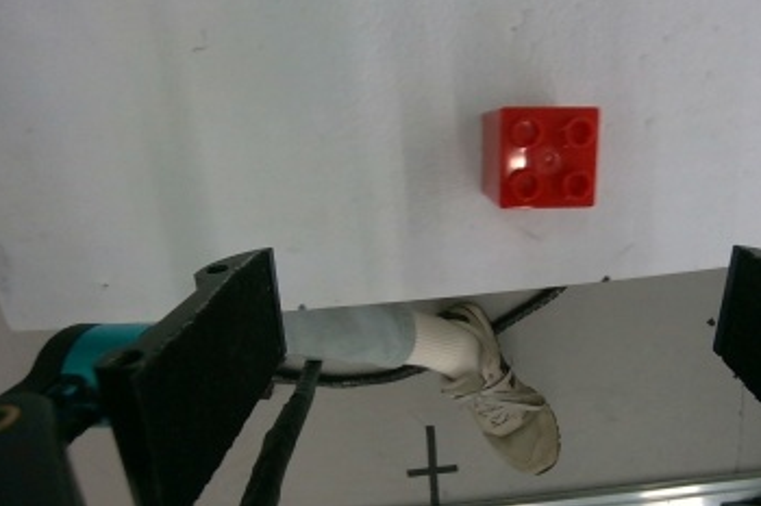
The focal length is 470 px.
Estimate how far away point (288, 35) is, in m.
0.171
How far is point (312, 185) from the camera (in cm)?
18.3
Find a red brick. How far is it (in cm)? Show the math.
Pixel: (542, 157)
Endpoints: (540, 107), (540, 207)
Span in the image = 207 - 107 = 100 px
True span ≈ 3.1 cm
Depth = focal length × true span / span in the image = 470 × 3.1 / 100 = 14.6 cm
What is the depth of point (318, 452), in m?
0.776
